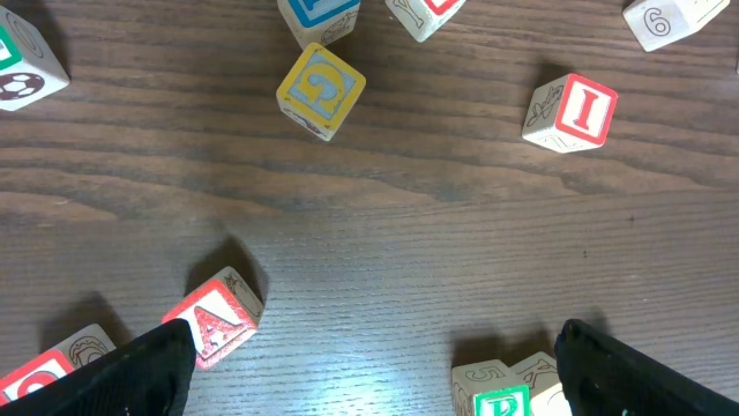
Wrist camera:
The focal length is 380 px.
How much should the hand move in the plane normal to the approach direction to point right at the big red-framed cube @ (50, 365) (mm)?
left by 130, then down by 52
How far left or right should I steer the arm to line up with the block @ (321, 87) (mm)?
left by 22
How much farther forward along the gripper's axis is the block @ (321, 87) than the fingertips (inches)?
4.0
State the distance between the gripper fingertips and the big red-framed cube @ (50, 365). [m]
0.145
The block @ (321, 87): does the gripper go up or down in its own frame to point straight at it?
up
